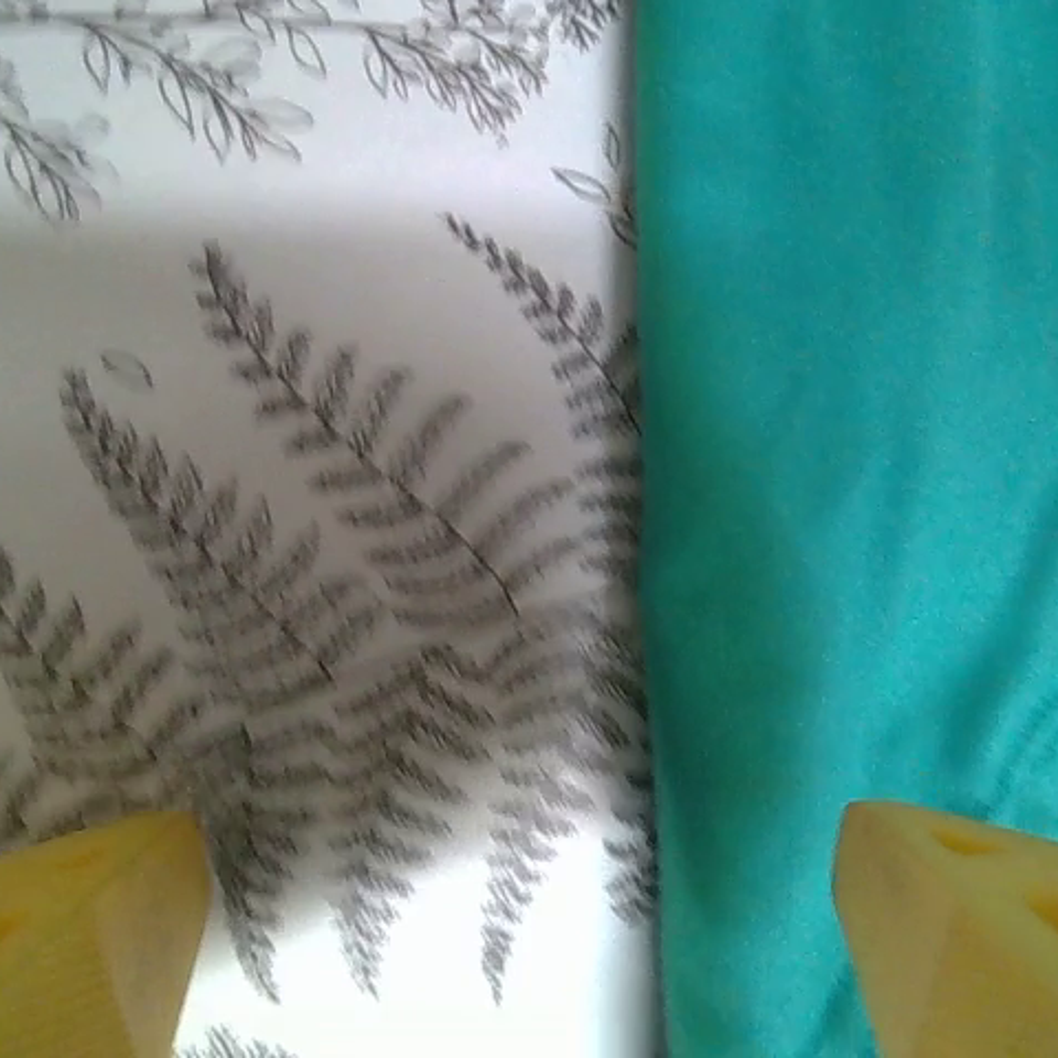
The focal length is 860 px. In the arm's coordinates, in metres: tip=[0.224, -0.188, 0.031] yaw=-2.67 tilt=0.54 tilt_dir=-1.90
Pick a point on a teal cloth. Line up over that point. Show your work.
Teal cloth: at (920, 274)
Going straight down, the gripper lands at: (460, 785)
Gap right in the picture ≈ 0.067 m
Gap up in the picture ≈ 0.067 m
Picture right, in the arm's axes = (cos(yaw), sin(yaw)) = (cos(-2.67), sin(-2.67)) = (-0.891, -0.454)
Picture up, in the arm's axes = (-sin(yaw), cos(yaw)) = (0.454, -0.891)
Move = gap right × picture right + gap up × picture up = 0.067 × (-0.891, -0.454) + 0.067 × (0.454, -0.891) = (-0.029, -0.090) m
Goal = tip + move = (0.224, -0.188) + (-0.029, -0.090) = (0.195, -0.278) m
Length of the move = √((-0.029)² + (-0.090)²) = 0.095 m
Lined up to begin with (within 0.02 m)? 0.095 ≥ 0.02, so no
